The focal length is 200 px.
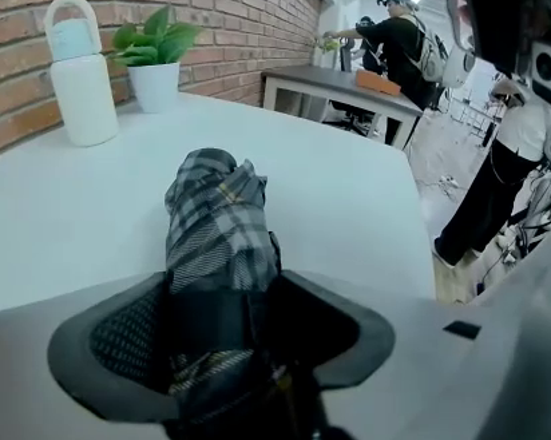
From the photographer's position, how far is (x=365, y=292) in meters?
0.166

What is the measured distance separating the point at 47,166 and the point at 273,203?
0.337 meters

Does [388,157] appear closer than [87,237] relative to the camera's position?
No

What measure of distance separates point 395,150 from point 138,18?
2.187 ft

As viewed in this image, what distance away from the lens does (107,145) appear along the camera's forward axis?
0.230 meters

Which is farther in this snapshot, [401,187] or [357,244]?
[401,187]

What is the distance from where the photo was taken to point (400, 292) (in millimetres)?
162

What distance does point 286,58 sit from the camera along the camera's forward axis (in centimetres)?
121.8

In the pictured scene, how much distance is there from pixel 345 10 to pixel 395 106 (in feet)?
7.209

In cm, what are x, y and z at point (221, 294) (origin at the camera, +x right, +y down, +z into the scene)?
(-2.2, 3.3, 8.6)

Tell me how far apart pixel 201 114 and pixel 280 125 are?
0.166m

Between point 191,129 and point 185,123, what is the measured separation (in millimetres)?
32

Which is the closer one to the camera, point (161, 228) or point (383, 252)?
point (161, 228)

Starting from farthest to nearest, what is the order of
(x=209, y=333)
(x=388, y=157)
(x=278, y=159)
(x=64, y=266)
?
(x=388, y=157)
(x=278, y=159)
(x=64, y=266)
(x=209, y=333)

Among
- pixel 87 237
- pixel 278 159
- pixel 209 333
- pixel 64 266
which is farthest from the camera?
pixel 278 159

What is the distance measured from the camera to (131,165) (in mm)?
209

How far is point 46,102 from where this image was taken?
7.41 inches

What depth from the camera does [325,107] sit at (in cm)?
223.0

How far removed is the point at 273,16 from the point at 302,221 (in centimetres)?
128.9

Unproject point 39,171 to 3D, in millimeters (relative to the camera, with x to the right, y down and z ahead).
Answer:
(-337, -51, 163)

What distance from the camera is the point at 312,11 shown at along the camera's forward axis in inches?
51.42

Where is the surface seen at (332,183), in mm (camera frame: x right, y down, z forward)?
(71, -43, 250)

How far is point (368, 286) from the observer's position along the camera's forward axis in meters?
0.161
